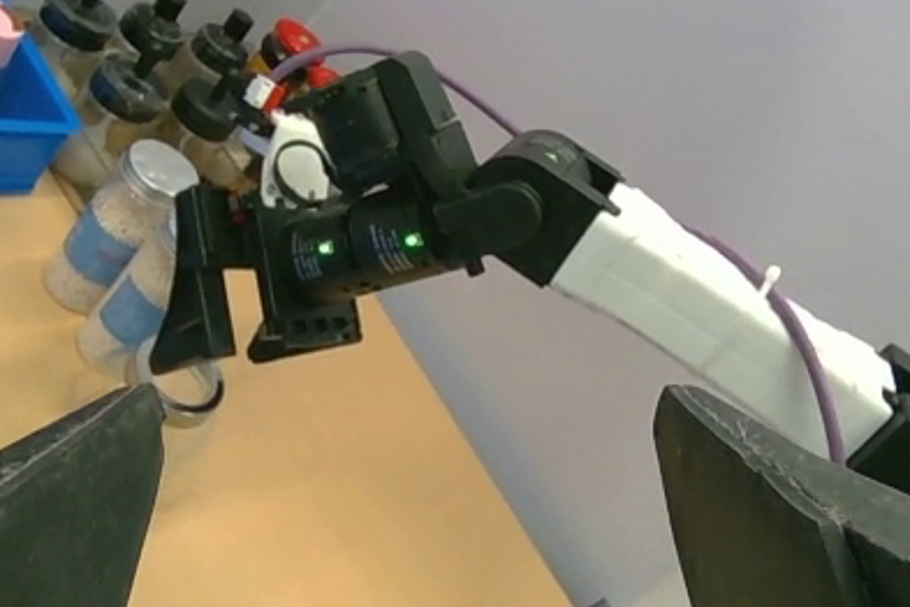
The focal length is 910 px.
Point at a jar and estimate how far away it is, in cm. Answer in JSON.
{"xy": [126, 211], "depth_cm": 65.2}
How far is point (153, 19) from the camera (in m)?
0.829
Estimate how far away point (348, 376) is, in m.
0.893
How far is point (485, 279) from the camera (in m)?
0.962
